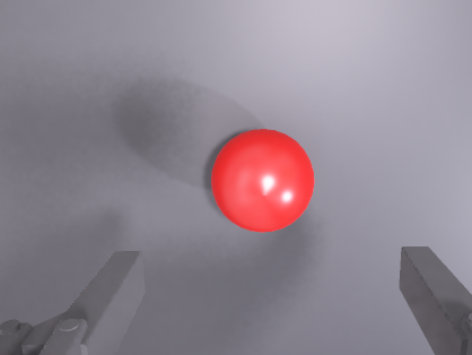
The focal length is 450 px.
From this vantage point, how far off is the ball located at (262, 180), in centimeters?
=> 26.2 cm
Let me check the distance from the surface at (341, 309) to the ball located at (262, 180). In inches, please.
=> 6.2 in
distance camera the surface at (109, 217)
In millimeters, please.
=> 344 mm
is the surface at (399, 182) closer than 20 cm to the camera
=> no
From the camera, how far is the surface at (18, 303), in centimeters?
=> 37.0 cm
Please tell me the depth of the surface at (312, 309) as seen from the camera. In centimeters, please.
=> 36.1 cm
